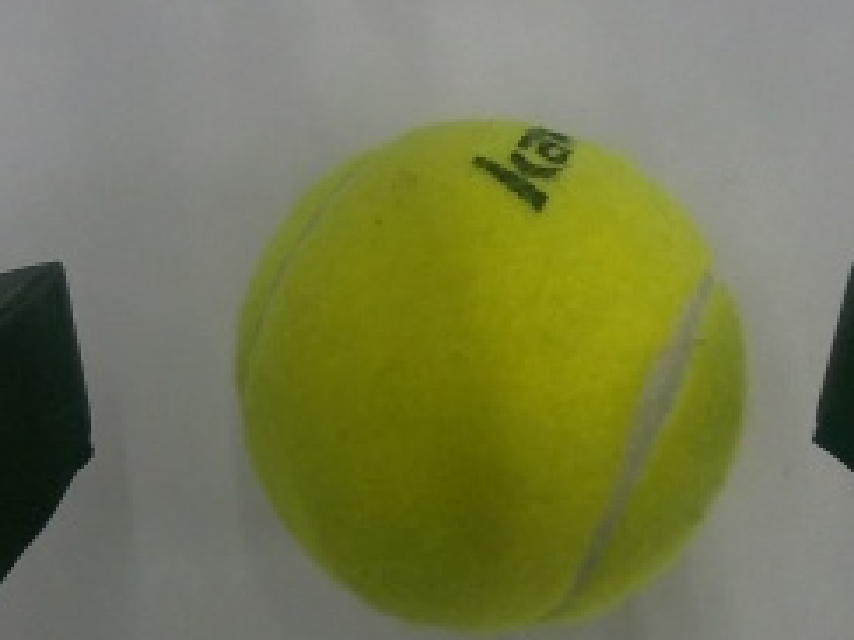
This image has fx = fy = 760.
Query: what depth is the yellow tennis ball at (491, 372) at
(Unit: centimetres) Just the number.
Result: 7.5
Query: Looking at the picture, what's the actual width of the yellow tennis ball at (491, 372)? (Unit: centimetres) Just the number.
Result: 6.0
